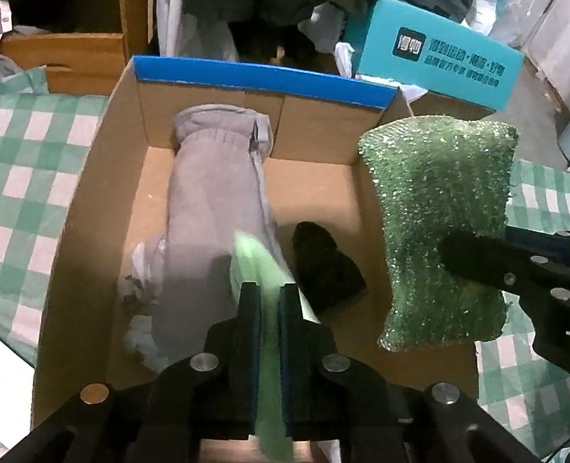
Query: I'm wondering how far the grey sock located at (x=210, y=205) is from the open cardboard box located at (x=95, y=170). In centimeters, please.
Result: Close to 8.5 centimeters.
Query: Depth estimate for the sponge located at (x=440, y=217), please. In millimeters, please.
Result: 138 millimeters.
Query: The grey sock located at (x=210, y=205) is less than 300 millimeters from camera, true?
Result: Yes
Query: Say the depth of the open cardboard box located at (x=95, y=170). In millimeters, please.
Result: Approximately 203 millimeters.
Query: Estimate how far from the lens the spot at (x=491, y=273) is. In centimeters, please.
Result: Close to 11.8 centimeters.
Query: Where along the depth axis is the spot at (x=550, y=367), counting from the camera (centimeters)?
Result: Roughly 31.1 centimeters from the viewpoint.
